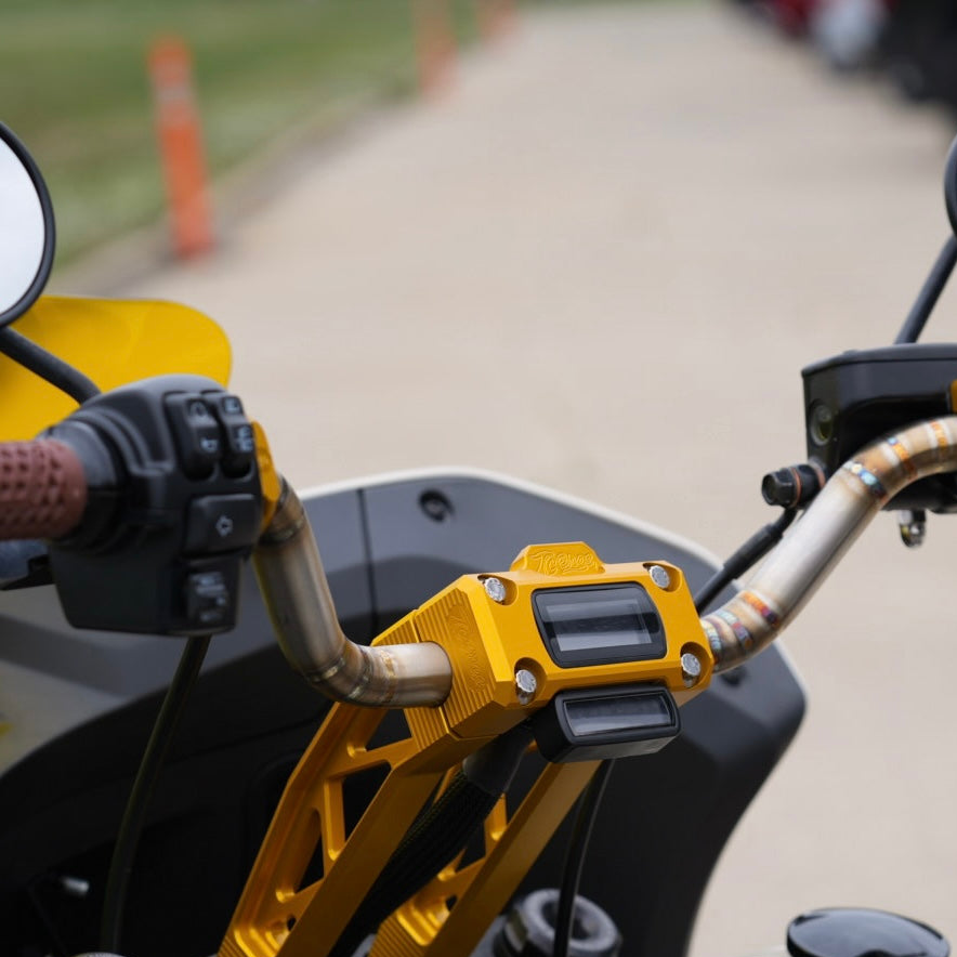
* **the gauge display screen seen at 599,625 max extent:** 0.06 metres
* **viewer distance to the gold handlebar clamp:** 1.22 metres
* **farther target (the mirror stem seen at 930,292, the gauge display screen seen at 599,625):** The mirror stem
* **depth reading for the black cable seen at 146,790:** 1.32 metres
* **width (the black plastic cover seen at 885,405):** 0.08 metres
